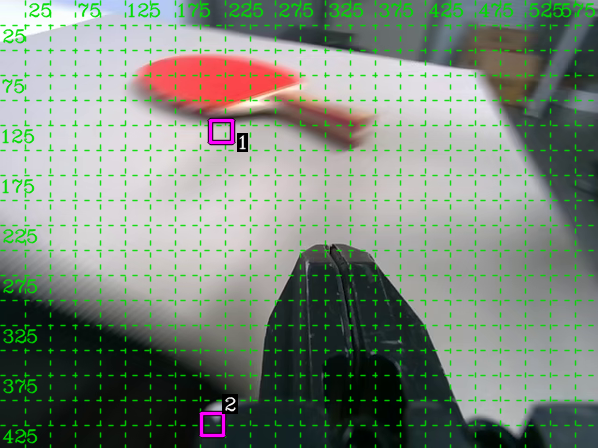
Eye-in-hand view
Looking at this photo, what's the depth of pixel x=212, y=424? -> 2.0 inches
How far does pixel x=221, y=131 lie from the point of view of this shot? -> 13.2 inches
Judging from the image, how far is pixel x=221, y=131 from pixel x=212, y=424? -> 12.2 inches
